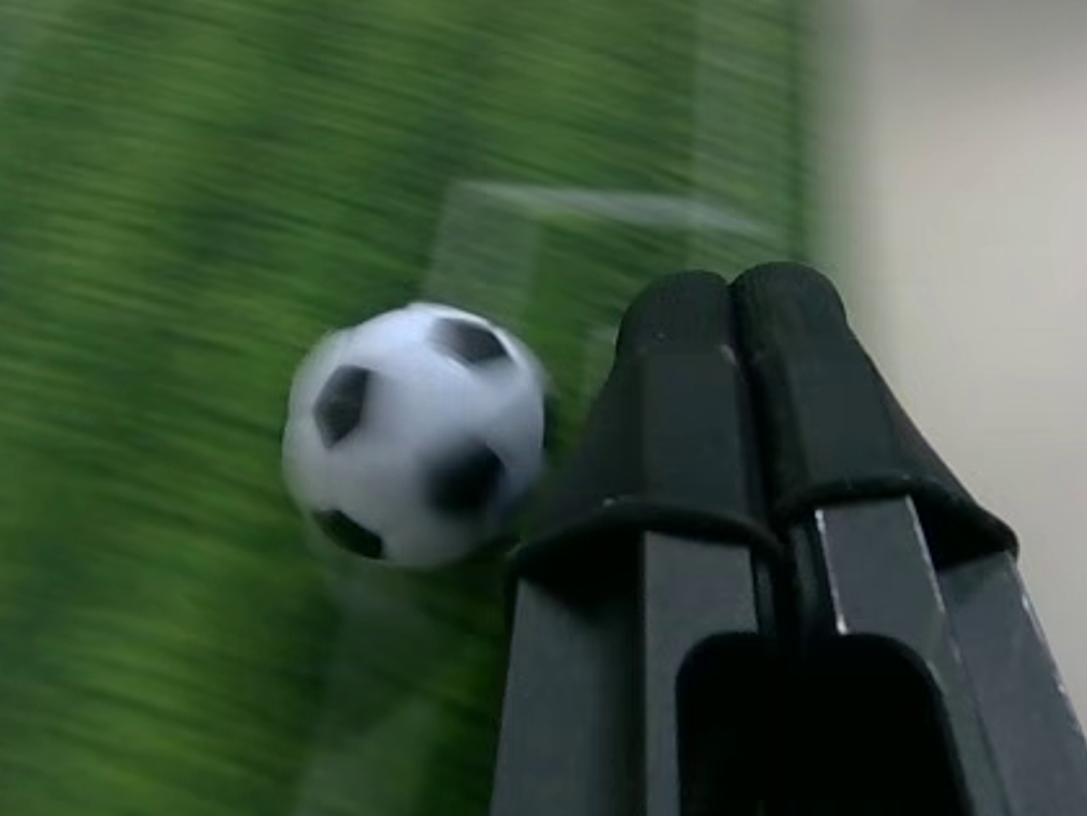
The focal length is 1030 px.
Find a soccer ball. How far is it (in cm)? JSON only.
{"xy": [412, 431], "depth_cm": 8.7}
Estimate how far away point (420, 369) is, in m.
0.09
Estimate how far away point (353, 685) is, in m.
0.09
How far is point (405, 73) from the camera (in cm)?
14.5
